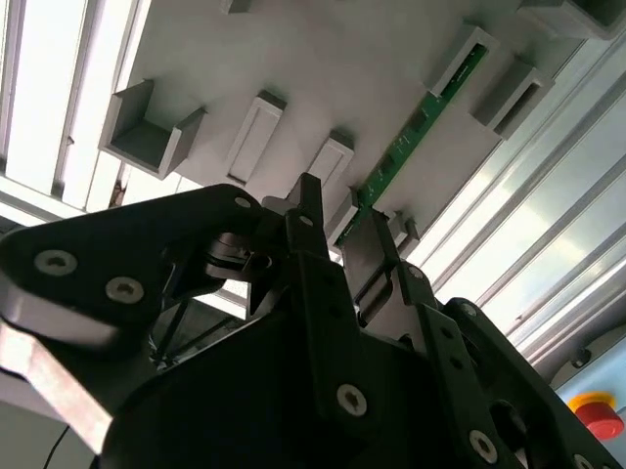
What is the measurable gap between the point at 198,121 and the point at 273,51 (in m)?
0.058

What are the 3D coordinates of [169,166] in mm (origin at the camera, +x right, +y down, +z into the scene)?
(-78, -36, 212)

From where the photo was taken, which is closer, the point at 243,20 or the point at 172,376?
the point at 172,376

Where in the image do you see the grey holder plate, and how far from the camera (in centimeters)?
(323, 58), 21.2 centimeters

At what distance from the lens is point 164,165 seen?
0.210 metres

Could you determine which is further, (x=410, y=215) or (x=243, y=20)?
(x=410, y=215)

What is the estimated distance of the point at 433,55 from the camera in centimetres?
20.8

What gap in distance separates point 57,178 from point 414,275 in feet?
0.860

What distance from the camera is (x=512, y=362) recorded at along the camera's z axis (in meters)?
0.102

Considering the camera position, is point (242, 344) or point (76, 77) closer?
point (242, 344)

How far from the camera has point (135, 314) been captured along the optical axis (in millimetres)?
66

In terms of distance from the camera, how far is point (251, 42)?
21.0 centimetres

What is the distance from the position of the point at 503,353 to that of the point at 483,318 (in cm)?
1.8

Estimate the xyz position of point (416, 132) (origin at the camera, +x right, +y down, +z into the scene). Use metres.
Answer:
(0.057, -0.054, 0.212)

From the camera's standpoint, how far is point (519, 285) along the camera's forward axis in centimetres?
29.2

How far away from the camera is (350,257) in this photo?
0.153 meters

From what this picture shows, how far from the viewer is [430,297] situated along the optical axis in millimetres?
119

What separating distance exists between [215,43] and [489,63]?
15.0 cm
